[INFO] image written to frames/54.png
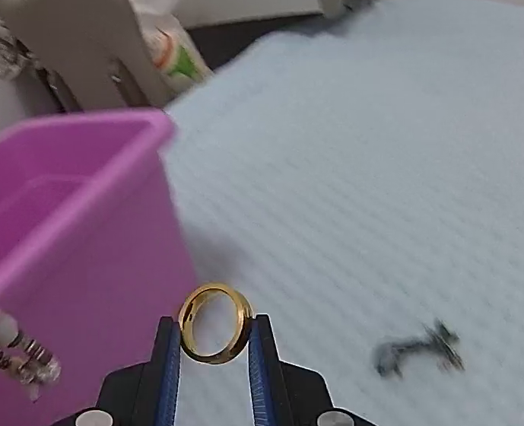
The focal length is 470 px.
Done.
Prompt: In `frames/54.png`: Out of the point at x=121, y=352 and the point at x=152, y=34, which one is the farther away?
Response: the point at x=152, y=34

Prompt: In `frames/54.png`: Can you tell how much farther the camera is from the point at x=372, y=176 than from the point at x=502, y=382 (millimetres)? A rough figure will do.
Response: 241 millimeters

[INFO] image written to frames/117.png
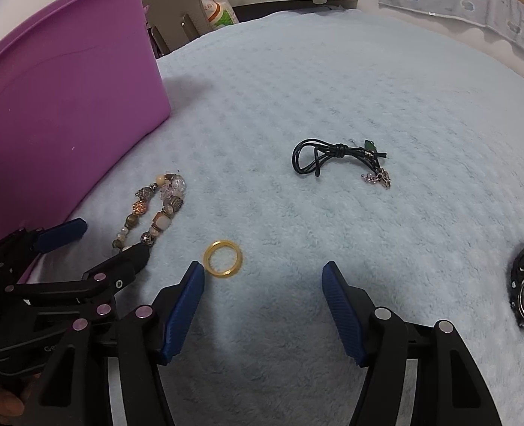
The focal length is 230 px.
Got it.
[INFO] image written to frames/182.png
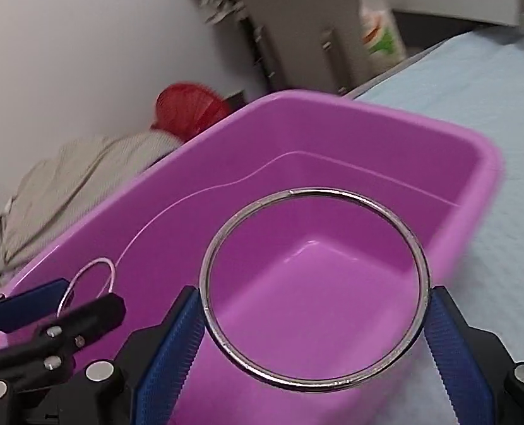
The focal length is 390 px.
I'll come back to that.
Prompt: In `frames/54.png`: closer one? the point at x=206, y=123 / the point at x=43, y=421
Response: the point at x=43, y=421

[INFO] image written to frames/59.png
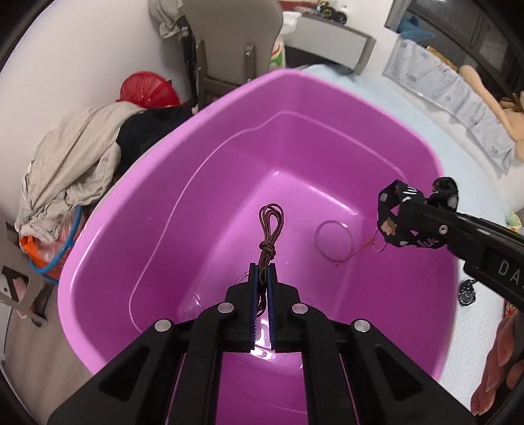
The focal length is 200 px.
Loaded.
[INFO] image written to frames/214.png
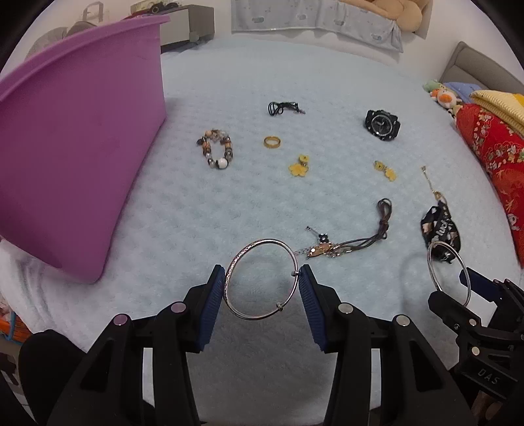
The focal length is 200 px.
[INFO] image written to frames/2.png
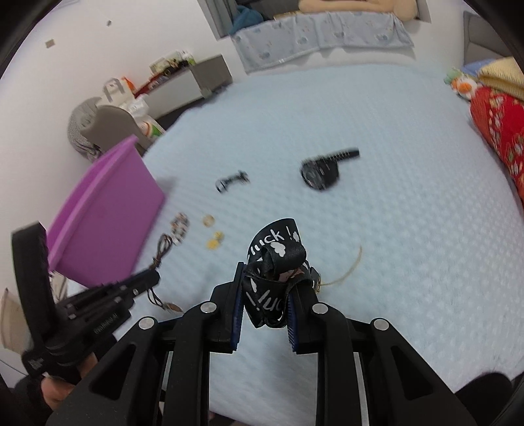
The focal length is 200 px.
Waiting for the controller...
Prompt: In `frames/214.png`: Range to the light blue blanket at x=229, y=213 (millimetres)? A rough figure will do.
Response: 186 millimeters

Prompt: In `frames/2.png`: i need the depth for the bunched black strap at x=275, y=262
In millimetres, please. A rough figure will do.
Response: 98 millimeters

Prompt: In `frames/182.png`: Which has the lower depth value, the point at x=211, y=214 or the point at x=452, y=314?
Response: the point at x=452, y=314

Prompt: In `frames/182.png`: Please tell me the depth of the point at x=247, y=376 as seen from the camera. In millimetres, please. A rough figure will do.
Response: 359 millimeters

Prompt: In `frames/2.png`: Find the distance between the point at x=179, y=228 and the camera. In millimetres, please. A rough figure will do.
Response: 385 millimeters

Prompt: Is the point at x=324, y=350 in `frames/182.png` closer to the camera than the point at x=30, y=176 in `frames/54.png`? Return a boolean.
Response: true

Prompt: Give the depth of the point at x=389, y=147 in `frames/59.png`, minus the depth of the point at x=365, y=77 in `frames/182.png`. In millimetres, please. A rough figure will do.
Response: -644 millimeters

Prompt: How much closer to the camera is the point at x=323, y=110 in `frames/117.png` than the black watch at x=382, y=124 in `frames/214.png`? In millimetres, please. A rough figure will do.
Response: 83 millimeters

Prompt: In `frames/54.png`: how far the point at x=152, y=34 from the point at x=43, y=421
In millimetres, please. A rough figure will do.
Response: 862 millimeters

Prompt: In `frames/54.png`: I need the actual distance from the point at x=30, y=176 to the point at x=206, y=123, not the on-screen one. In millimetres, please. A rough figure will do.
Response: 349 millimeters

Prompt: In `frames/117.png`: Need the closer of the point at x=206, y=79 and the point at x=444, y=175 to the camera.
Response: the point at x=444, y=175

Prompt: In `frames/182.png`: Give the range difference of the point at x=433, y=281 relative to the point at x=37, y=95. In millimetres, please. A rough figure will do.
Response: -865 millimeters

